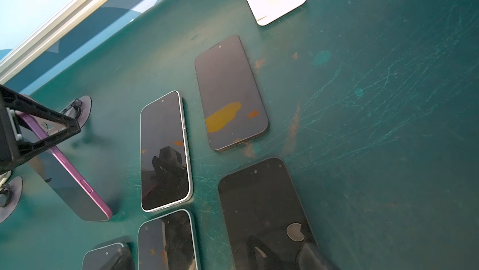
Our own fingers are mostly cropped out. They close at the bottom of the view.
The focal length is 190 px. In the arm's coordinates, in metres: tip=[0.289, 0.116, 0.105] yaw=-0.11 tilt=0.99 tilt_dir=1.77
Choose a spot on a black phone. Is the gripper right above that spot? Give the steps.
Black phone: at (263, 226)
Going straight down, the gripper lands at: (255, 251)
Offset right in the picture ≈ 0.009 m
Offset up in the picture ≈ 0.019 m
Picture right, in the arm's axes = (cos(yaw), sin(yaw)) = (cos(-0.11), sin(-0.11)) = (0.994, -0.110)
Picture up, in the arm's axes = (-sin(yaw), cos(yaw)) = (0.110, 0.994)
Move = offset right × picture right + offset up × picture up = 0.009 × (0.994, -0.110) + 0.019 × (0.110, 0.994) = (0.011, 0.018) m
New position = tip + move = (0.289, 0.116) + (0.011, 0.018) = (0.300, 0.134) m
Length of the move = √(0.011² + 0.018²) = 0.021 m
Lined up (within 0.02 m)? 0.021 ≥ 0.02, so no
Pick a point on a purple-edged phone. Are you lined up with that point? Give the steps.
Purple-edged phone: at (69, 178)
Going straight down, the gripper lands at: (255, 251)
Offset right in the picture ≈ -0.194 m
Offset up in the picture ≈ 0.071 m
Picture right, in the arm's axes = (cos(yaw), sin(yaw)) = (cos(-0.11), sin(-0.11)) = (0.994, -0.110)
Picture up, in the arm's axes = (-sin(yaw), cos(yaw)) = (0.110, 0.994)
Move = offset right × picture right + offset up × picture up = -0.194 × (0.994, -0.110) + 0.071 × (0.110, 0.994) = (-0.185, 0.092) m
New position = tip + move = (0.289, 0.116) + (-0.185, 0.092) = (0.104, 0.208) m
Length of the move = √((-0.185)² + 0.092²) = 0.207 m
Lined up (within 0.02 m)? 0.207 ≥ 0.02, so no
